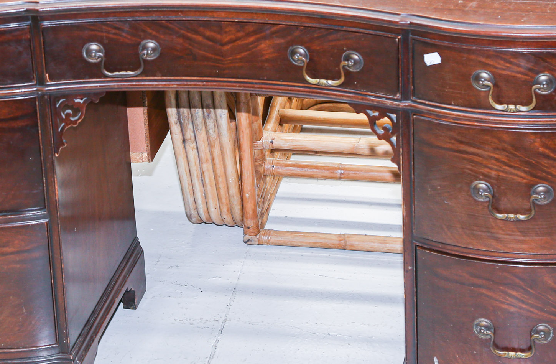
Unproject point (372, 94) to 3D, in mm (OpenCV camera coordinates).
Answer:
(169, -158, 1914)

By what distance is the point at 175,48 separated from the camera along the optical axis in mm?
1957

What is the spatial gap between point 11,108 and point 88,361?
25.0 inches

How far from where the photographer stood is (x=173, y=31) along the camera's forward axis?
1.94 metres

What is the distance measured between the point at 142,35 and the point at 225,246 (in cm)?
110

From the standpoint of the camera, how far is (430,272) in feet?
6.72

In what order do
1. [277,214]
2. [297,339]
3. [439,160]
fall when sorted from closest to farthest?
[439,160] → [297,339] → [277,214]

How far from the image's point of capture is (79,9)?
6.26ft

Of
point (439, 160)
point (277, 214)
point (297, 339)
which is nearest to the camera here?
point (439, 160)

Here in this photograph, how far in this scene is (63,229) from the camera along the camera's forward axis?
2.18 m

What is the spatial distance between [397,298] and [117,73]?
3.48 feet

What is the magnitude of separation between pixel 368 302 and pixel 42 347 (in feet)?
2.80

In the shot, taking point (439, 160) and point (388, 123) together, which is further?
point (388, 123)

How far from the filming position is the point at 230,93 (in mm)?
2820

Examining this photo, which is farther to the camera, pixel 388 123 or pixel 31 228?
pixel 388 123

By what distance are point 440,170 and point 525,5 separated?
33 cm

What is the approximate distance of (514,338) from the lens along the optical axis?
2039 millimetres

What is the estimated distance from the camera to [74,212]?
7.35 ft

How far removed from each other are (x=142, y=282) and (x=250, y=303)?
29cm

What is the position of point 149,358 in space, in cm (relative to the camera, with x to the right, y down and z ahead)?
(-30, 42, 249)

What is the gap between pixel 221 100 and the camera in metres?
2.81

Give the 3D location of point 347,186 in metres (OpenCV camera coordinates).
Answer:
(0.21, 0.01, 3.22)

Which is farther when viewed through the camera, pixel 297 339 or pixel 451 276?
pixel 297 339
